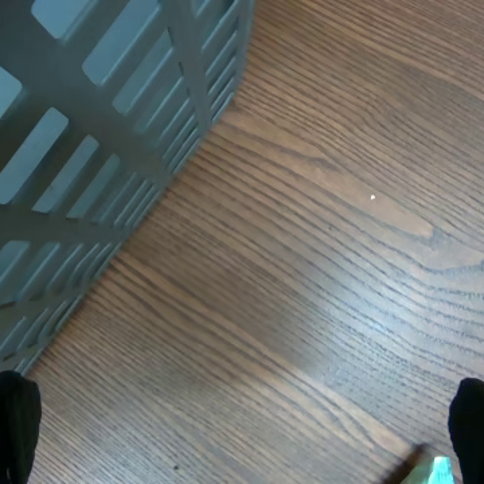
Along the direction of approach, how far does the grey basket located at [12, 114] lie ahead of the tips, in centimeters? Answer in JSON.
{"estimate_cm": 3.2}
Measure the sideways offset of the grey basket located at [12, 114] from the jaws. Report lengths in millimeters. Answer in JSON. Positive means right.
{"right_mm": -52}
